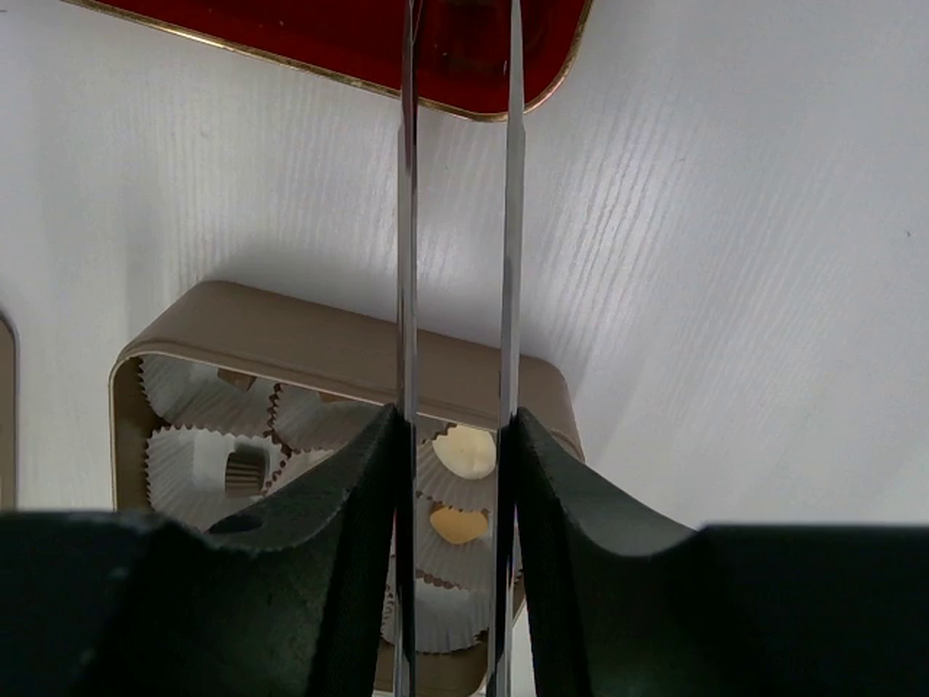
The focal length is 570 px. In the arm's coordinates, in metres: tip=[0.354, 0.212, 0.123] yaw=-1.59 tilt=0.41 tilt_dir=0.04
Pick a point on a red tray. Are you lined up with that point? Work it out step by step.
Red tray: at (346, 39)
Going straight down, the gripper lands at: (467, 279)
Error right in the picture ≈ -0.044 m
Error up in the picture ≈ 0.091 m
Picture right, in the arm's axes = (cos(yaw), sin(yaw)) = (cos(-1.59), sin(-1.59)) = (-0.019, -1.000)
Picture up, in the arm's axes = (-sin(yaw), cos(yaw)) = (1.000, -0.019)
Move = error right × picture right + error up × picture up = -0.044 × (-0.019, -1.000) + 0.091 × (1.000, -0.019) = (0.092, 0.042) m
Goal = tip + move = (0.354, 0.212) + (0.092, 0.042) = (0.446, 0.254) m
Length of the move = √(0.092² + 0.042²) = 0.101 m
Lined up (within 0.02 m)? 0.101 ≥ 0.02, so no
